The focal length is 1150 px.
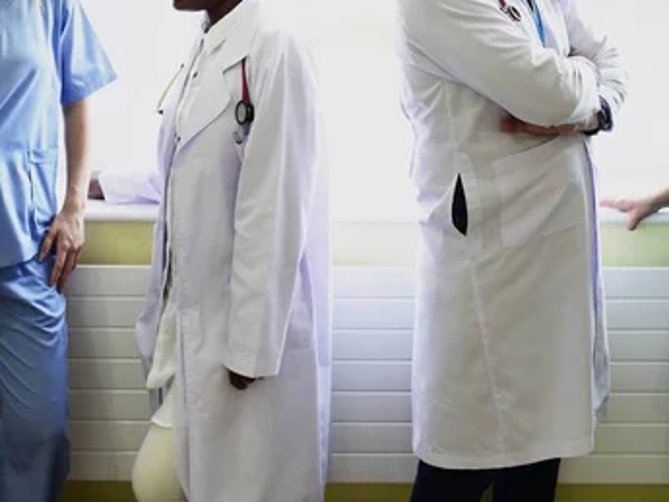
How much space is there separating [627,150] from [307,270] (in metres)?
1.07

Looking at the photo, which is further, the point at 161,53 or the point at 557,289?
the point at 161,53

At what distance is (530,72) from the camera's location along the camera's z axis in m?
1.78

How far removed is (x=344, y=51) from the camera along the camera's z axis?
254cm

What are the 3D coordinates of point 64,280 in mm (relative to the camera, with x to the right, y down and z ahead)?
(-516, 56, 2173)

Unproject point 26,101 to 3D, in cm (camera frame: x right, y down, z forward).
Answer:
(-55, -27, 203)

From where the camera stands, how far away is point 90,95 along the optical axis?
2186 millimetres

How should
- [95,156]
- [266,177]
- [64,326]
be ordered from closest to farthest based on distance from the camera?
[266,177]
[64,326]
[95,156]

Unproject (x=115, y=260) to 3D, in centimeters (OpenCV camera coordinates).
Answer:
(-45, 2, 236)

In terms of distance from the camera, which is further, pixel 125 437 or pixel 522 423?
pixel 125 437

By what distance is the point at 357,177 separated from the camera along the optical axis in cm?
259

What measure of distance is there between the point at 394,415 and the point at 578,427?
489 mm

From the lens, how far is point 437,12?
5.81ft

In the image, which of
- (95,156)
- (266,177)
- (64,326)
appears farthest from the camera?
(95,156)

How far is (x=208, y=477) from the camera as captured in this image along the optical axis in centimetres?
184

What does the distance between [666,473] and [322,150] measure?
3.53 feet

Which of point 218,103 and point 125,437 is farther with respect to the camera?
point 125,437

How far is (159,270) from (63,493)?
748 millimetres

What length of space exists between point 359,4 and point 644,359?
0.96 metres

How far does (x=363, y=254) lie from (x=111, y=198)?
1.81ft

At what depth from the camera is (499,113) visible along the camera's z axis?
1.89 meters

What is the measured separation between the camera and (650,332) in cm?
238

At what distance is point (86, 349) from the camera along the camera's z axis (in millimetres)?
2315
